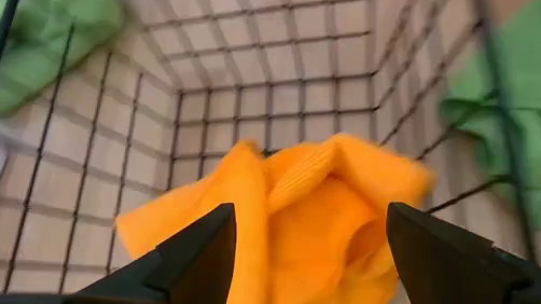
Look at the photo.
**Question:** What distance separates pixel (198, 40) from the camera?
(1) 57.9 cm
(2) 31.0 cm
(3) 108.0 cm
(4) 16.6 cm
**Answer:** 2

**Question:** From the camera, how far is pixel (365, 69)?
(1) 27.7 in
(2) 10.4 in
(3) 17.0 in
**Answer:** 2

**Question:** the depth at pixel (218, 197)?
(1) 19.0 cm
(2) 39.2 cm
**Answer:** 1

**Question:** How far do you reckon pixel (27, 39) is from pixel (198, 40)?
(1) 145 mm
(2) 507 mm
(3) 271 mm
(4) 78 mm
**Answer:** 1

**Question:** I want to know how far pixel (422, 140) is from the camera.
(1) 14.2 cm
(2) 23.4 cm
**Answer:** 2

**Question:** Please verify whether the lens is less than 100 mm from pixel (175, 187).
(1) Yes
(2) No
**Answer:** 2

